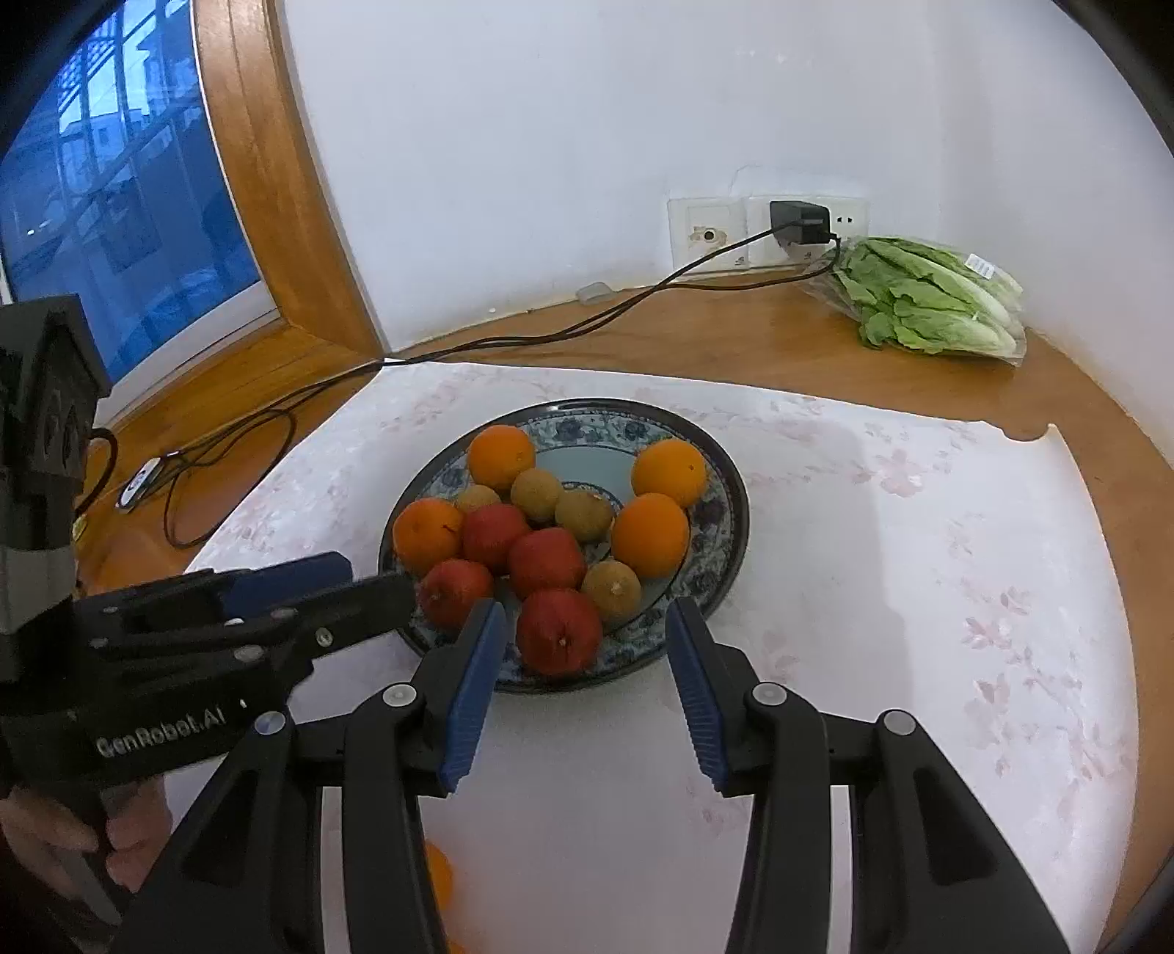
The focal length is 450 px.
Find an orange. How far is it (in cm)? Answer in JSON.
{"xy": [650, 531], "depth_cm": 17.5}
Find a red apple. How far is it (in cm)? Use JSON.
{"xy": [560, 630], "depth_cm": 14.4}
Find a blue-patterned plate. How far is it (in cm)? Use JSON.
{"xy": [588, 442], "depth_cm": 25.9}
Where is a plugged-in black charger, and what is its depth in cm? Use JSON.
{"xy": [797, 223], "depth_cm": 35.1}
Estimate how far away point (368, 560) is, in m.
0.23
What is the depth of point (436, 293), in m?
0.43
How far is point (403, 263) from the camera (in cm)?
39.5
